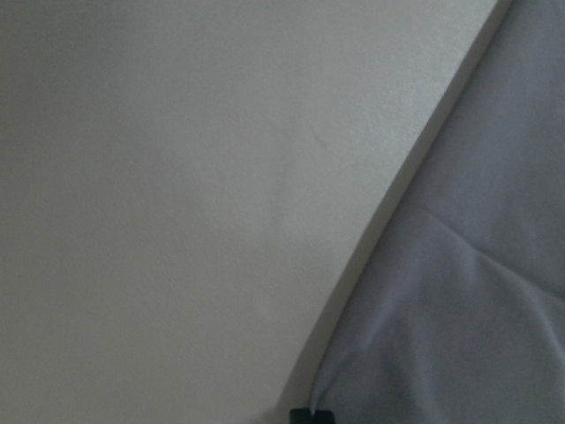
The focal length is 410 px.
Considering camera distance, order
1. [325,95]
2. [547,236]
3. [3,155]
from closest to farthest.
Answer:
[3,155] → [325,95] → [547,236]

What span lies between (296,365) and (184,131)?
0.098 m

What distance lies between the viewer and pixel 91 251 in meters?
0.140

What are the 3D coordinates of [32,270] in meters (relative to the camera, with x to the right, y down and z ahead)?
(-0.083, 0.019, 0.135)

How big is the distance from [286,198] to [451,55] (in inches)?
3.91

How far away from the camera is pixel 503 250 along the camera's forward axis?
0.187 m

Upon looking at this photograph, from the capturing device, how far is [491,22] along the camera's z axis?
187 millimetres

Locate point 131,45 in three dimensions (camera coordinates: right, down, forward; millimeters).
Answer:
(-54, -60, 145)

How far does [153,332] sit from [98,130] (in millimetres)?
73

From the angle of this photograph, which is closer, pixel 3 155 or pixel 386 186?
pixel 3 155

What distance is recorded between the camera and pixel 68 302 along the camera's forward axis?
13.8 centimetres

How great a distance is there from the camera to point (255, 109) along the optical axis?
157 millimetres

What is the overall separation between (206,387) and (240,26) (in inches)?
5.30

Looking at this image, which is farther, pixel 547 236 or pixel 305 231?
pixel 547 236

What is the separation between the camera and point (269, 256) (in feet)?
0.515

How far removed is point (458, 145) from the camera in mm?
181

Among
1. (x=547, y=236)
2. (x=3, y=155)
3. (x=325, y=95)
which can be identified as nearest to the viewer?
(x=3, y=155)

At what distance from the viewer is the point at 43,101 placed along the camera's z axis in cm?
13.7

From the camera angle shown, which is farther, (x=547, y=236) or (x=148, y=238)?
(x=547, y=236)

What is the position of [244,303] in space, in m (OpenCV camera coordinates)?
(-0.015, 0.033, 0.154)

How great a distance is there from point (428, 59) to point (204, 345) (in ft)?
0.491

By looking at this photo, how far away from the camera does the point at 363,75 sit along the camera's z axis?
16.9cm

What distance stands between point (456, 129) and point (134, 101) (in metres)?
0.134
